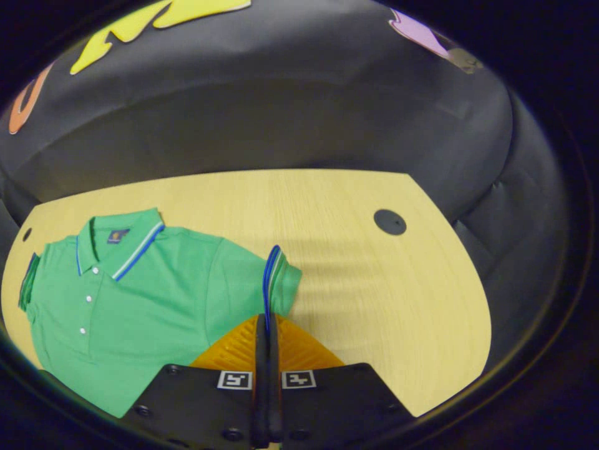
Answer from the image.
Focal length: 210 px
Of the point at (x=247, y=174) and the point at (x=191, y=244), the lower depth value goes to the point at (x=191, y=244).
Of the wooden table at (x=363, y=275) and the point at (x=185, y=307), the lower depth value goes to the point at (x=185, y=307).
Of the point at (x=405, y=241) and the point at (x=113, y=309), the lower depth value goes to the point at (x=113, y=309).
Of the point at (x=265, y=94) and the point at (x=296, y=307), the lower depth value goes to the point at (x=296, y=307).
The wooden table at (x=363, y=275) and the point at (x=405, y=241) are 9.9 centimetres apart.
